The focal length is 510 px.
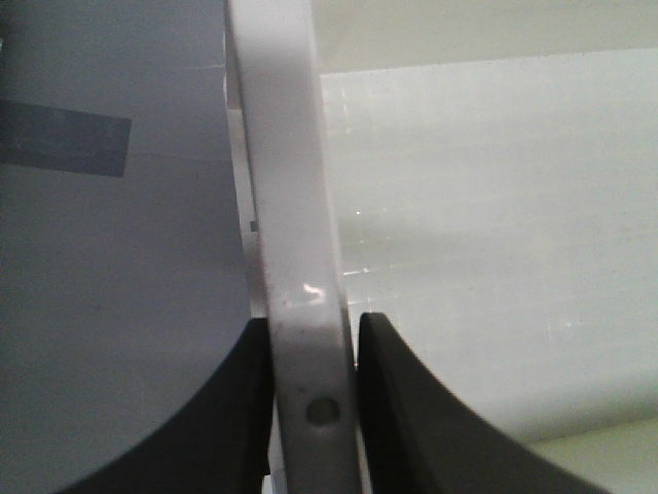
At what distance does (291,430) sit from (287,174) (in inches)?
1.85

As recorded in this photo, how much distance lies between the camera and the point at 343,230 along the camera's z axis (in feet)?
1.038

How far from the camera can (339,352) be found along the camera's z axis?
9.6cm

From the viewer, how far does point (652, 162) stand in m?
0.347

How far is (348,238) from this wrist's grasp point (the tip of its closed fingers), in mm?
198

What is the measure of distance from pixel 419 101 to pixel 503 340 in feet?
0.532

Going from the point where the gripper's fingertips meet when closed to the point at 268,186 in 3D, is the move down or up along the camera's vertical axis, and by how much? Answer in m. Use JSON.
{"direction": "up", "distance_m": 0.037}

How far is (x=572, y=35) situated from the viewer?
0.308 meters

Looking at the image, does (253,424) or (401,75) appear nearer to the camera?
(253,424)

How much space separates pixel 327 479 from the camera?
89 millimetres

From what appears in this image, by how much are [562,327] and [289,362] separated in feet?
0.967

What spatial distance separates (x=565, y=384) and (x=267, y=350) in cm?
29.9

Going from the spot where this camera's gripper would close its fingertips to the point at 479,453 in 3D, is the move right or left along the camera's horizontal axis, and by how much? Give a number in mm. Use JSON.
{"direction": "right", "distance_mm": 21}

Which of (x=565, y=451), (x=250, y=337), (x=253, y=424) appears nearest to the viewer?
(x=253, y=424)

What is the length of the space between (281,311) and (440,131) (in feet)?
0.848

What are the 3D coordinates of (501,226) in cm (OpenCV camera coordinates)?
(12.1, 0.2, 33.3)

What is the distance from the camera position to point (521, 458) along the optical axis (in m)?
0.067

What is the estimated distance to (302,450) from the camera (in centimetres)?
9.1

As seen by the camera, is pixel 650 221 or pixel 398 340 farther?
pixel 650 221

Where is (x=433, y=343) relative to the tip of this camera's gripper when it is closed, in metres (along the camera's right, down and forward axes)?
(0.073, 0.045, 0.199)

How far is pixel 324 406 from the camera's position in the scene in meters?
0.096

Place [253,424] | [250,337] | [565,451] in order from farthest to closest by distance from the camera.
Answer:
[565,451]
[250,337]
[253,424]

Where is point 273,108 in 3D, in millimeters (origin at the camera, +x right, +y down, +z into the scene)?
(-8, -22, 95)

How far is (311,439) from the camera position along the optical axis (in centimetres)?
9.3

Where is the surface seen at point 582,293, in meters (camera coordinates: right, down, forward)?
(0.177, 0.046, 0.339)

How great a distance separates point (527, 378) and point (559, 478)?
0.295 meters
